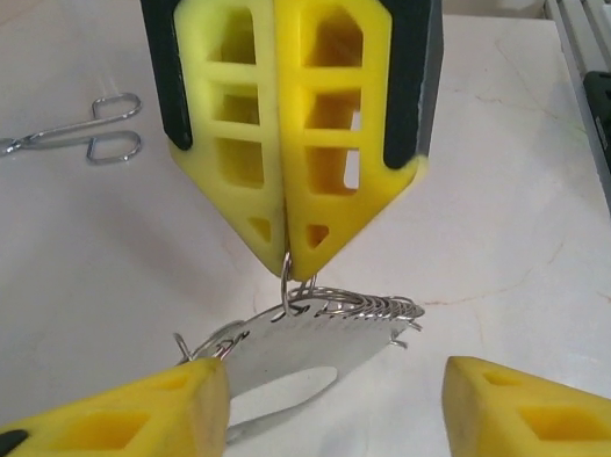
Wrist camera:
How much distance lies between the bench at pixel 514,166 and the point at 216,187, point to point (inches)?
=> ~12.7 inches
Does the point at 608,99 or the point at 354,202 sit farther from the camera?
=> The point at 608,99
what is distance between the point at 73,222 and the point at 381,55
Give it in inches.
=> ~13.1 inches
